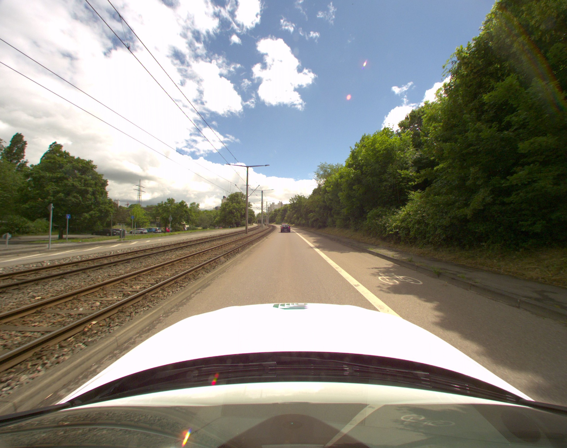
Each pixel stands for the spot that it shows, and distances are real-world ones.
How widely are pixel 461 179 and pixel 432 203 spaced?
144 centimetres

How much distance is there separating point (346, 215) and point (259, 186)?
14.0 metres

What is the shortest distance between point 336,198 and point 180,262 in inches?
847

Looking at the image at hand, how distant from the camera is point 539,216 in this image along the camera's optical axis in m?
5.53

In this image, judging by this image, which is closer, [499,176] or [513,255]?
[513,255]

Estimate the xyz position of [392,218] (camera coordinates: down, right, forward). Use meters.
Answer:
(-0.23, 6.23, 12.63)

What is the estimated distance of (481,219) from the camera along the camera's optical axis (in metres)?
6.86

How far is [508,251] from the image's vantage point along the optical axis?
6273 millimetres

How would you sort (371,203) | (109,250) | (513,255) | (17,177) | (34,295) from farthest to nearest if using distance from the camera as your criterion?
(17,177)
(371,203)
(109,250)
(513,255)
(34,295)

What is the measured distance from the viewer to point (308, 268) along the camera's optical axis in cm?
730

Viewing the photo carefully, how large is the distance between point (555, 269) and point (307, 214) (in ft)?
169

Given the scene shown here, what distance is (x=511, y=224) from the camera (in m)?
6.15

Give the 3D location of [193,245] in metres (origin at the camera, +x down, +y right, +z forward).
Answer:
(1.61, -6.81, 15.39)

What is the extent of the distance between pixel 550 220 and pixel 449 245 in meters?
3.35

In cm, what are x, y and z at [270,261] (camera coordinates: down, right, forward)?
(156, -68, 873)

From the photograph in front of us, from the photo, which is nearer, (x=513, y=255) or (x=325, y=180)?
(x=513, y=255)

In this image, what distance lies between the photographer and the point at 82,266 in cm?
816

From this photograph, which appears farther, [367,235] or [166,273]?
[367,235]

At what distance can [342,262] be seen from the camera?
8292mm

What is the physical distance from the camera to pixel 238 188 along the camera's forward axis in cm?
3146

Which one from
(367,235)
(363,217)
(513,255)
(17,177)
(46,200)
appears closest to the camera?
(513,255)

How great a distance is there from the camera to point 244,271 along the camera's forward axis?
6.81m

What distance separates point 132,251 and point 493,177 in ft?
50.5
